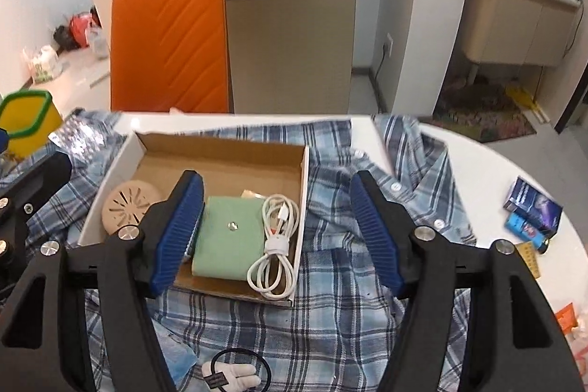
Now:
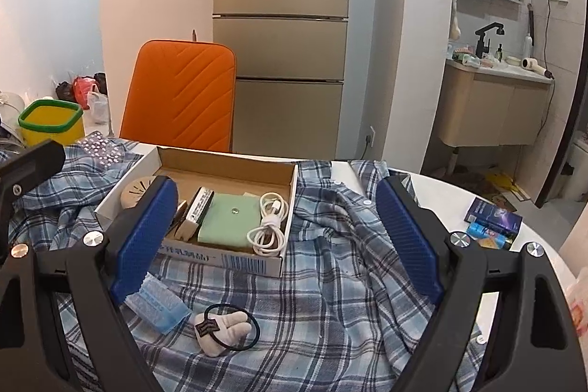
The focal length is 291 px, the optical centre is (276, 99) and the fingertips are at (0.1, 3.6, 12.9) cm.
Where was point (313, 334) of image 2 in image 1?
[327, 374]
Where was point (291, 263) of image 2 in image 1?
[305, 285]
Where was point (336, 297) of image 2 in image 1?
[354, 330]
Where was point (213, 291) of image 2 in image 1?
[219, 327]
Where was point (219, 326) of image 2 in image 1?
[227, 379]
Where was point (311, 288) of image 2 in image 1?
[326, 325]
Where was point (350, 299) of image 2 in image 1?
[370, 330]
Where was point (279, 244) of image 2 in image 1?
[287, 284]
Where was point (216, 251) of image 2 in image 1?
[214, 289]
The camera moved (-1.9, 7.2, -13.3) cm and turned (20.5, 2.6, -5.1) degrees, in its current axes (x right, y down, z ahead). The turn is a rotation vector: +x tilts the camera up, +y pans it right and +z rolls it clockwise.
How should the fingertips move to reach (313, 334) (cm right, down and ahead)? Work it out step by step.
In image 1: (327, 374)
Lens distortion: too large to triangulate
Depth ≈ 20.7 cm
Right of the camera ≈ 3.4 cm
Down from the camera ≈ 22.2 cm
From the fingertips = (right, down, depth) - fingertips = (3.4, 22.2, 20.7) - (0.1, 3.6, 12.9) = (3.3, 18.6, 7.8) cm
Would closing now pinch that exact spot? no
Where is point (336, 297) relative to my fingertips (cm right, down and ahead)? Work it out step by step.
In image 1: (354, 330)
Lens distortion: too large to triangulate
Depth ≈ 24.9 cm
Right of the camera ≈ 6.2 cm
Down from the camera ≈ 20.7 cm
From the fingertips = (right, down, depth) - fingertips = (6.2, 20.7, 24.9) - (0.1, 3.6, 12.9) = (6.1, 17.1, 12.0) cm
Would closing now pinch that exact spot? no
